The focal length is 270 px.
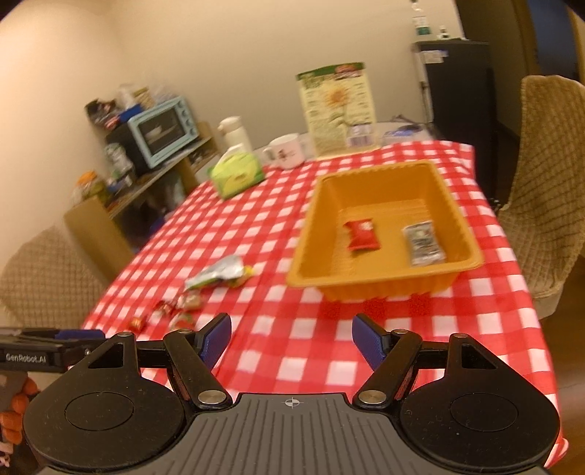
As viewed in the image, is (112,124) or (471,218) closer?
(471,218)

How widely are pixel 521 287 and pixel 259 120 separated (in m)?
1.484

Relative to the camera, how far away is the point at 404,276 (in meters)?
0.257

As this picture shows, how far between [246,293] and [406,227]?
0.260m

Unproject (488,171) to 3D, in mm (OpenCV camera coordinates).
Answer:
(837, -345, 906)

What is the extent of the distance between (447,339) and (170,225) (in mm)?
720

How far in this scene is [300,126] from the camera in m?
1.385

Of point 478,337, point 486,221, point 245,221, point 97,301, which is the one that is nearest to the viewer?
point 478,337

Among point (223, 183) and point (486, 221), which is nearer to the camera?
point (486, 221)

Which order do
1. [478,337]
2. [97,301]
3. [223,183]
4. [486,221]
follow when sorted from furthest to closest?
[97,301] > [223,183] > [486,221] > [478,337]

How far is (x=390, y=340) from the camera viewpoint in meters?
0.094

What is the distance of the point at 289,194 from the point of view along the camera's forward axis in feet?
2.047

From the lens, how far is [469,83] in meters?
0.729

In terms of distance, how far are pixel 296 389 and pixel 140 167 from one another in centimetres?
138.5

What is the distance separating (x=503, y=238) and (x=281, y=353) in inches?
14.15

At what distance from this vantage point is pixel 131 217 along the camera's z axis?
4.267 ft

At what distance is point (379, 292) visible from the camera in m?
0.310

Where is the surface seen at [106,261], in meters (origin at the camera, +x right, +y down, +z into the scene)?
(-0.904, 0.044, 1.122)

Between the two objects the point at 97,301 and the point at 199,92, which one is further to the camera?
the point at 199,92

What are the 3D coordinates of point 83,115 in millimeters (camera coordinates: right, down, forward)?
(-1170, -773, 1062)

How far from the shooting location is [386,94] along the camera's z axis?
113.1cm

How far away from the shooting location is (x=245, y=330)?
348 mm

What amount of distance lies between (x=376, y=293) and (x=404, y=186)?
24.0 cm
